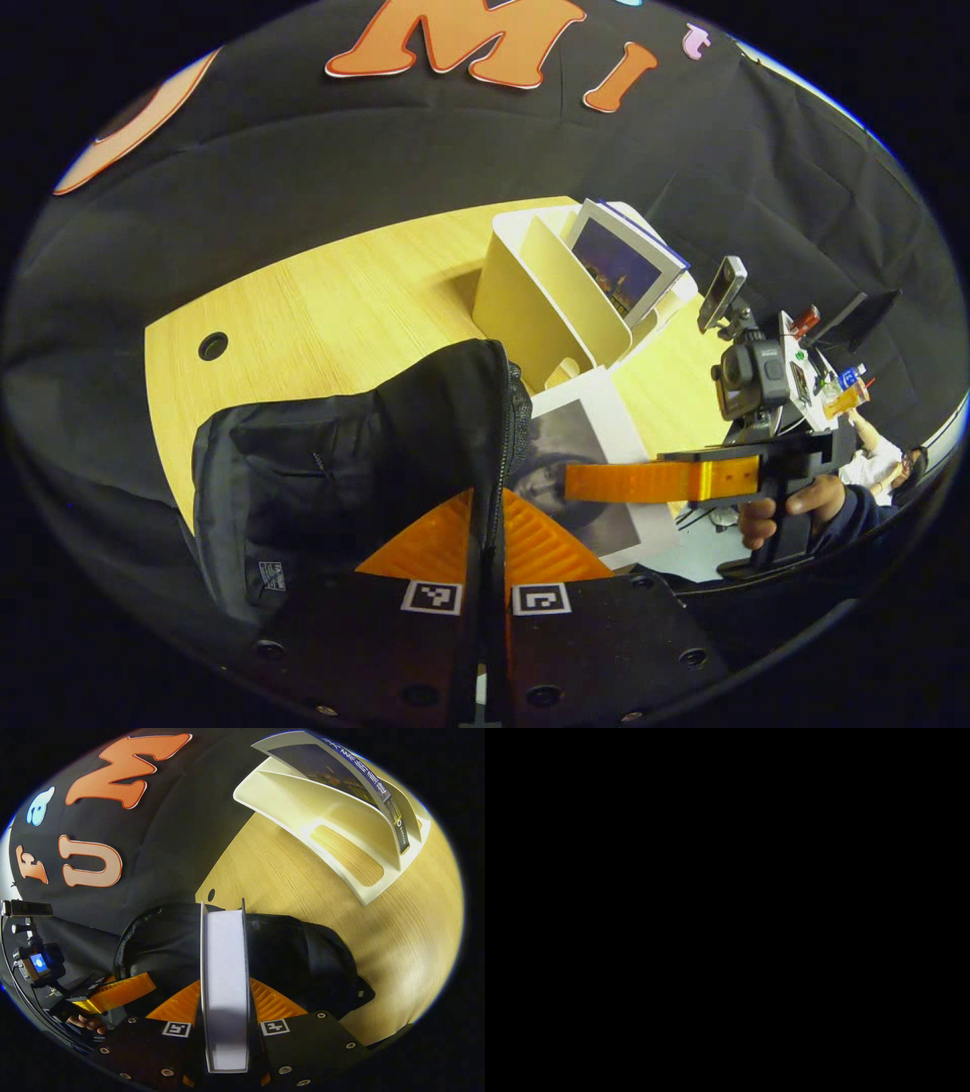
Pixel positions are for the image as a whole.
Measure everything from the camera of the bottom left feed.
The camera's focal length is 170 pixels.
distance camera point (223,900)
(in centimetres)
55 cm
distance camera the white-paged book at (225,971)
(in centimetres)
11 cm
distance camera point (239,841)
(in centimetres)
55 cm
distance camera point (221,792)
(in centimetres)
38 cm
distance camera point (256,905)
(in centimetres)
40 cm
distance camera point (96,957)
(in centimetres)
52 cm
